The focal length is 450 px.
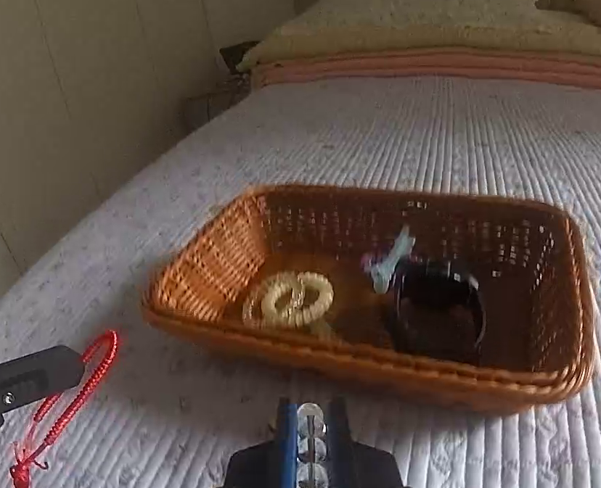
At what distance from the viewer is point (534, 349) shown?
0.848ft

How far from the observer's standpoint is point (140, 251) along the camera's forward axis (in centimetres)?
49.2

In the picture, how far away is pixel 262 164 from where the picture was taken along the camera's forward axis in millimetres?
650

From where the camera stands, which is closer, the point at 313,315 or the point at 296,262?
the point at 313,315

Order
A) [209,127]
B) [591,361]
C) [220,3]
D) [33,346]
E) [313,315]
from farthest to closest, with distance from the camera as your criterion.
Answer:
[220,3] → [209,127] → [33,346] → [313,315] → [591,361]

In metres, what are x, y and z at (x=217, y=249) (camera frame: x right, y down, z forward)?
(-0.069, 0.004, 0.367)

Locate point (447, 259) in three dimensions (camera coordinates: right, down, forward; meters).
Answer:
(0.121, 0.011, 0.355)

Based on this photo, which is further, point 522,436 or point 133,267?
point 133,267

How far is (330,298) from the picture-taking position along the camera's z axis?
0.320m

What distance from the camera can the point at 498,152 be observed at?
579 millimetres

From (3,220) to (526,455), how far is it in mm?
1333

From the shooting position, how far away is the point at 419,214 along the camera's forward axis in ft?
1.175

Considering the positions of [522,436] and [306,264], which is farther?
[306,264]

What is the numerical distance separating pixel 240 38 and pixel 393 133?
1.541 m

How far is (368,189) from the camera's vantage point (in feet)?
1.242

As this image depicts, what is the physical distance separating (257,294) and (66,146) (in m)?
1.247

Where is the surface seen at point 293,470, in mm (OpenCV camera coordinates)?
(-2, 47, 84)

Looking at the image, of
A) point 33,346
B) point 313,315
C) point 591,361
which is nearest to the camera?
point 591,361

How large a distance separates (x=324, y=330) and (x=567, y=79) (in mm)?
993

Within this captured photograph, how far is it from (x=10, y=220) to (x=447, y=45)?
127.2 centimetres

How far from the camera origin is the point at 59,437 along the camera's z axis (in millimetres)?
280

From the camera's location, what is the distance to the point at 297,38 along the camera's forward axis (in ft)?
3.713

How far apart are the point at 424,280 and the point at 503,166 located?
339 millimetres
